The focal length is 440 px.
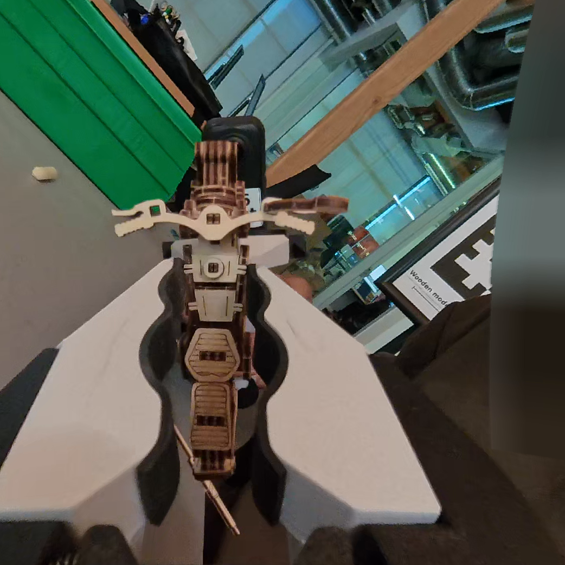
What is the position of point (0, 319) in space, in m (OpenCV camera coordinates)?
(-0.136, 0.018, 0.191)

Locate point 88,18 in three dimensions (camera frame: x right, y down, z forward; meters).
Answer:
(-0.244, -0.324, 0.531)

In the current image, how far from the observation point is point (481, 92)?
150.74 inches

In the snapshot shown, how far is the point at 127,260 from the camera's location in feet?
1.20

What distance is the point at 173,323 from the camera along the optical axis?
0.10 metres

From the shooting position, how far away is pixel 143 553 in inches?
6.80

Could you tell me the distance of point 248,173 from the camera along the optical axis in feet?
1.06

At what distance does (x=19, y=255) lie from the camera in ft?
0.78

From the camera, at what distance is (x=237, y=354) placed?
0.453 ft

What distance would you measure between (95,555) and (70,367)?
40 millimetres

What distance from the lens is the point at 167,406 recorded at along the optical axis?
77 mm

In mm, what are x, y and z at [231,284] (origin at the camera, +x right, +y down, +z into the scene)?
(-18, 1, 141)

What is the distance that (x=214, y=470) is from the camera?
13.4cm
